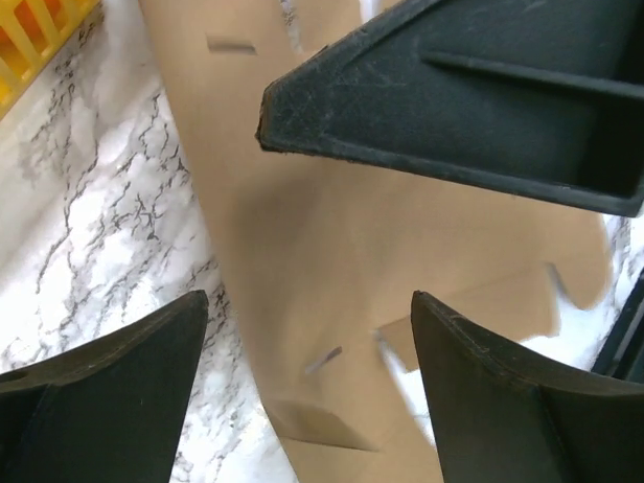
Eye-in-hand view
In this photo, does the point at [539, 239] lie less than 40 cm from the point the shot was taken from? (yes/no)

Yes

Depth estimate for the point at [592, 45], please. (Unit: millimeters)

About 83 mm.

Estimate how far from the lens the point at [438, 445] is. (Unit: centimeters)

It's roughly 11.5 cm from the lens.

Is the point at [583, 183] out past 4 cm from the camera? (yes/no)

Yes

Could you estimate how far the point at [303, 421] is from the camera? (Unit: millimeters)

Somewhere near 244 mm.

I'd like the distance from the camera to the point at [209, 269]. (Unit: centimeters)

Roughly 23.4 cm from the viewpoint.

